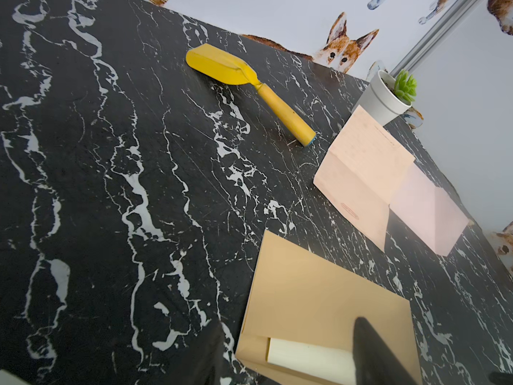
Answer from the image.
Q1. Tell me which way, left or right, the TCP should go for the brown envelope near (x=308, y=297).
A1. right

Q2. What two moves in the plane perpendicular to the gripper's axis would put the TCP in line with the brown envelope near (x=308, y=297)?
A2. right: 1.8cm, down: 10.7cm

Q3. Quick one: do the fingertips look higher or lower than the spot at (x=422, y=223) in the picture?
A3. lower

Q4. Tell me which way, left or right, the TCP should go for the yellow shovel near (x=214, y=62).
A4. left

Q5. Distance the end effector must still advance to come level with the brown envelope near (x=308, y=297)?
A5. 11.0cm

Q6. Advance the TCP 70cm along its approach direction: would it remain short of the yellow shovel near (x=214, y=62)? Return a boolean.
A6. false

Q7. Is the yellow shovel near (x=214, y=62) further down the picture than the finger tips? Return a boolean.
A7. false

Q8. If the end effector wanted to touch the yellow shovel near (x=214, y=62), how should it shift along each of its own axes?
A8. left: 9.7cm, up: 8.8cm, forward: 28.8cm

